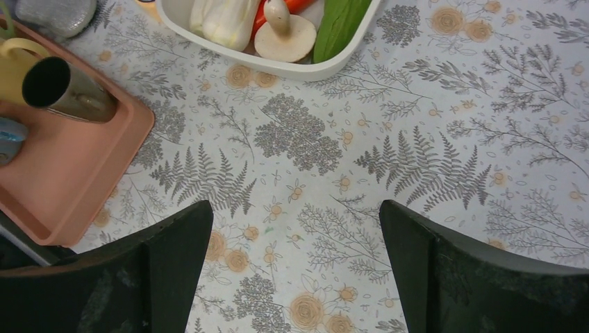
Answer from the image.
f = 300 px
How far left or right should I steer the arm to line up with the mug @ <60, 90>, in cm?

30.3 cm to the left.

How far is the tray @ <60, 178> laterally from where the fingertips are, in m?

About 0.345 m to the left.

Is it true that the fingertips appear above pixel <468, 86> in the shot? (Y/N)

N.

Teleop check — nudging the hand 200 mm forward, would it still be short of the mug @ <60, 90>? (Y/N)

Y

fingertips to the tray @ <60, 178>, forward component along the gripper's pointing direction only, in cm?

Approximately 18.6 cm.

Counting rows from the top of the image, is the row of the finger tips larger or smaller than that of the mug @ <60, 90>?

The row number is larger for the finger tips.

